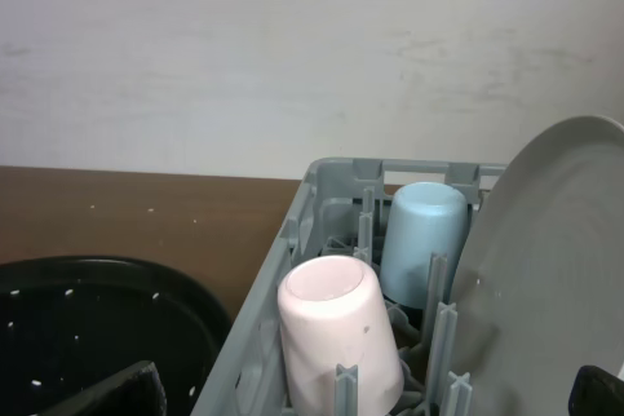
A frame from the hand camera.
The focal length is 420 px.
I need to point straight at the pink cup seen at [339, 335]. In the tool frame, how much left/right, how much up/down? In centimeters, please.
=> 1.2 cm to the left / 7.1 cm down
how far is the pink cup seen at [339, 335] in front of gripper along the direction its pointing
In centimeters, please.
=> 10.7 cm
